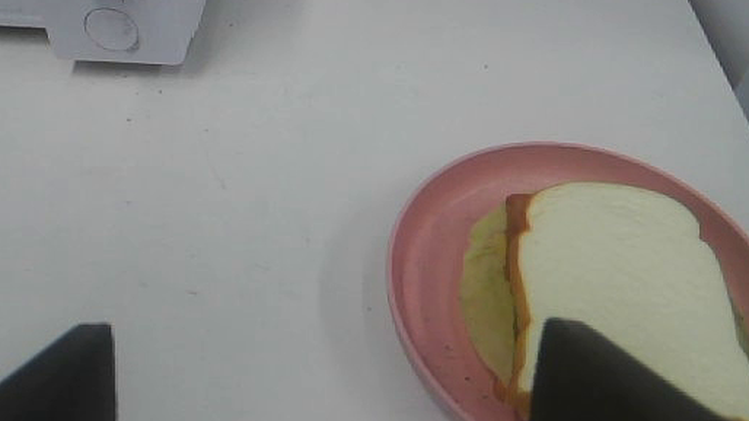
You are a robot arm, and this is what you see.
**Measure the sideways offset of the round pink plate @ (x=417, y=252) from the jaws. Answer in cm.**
5.8 cm right

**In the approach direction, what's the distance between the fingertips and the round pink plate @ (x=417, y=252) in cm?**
26.7 cm

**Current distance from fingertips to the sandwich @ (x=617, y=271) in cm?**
27.8 cm

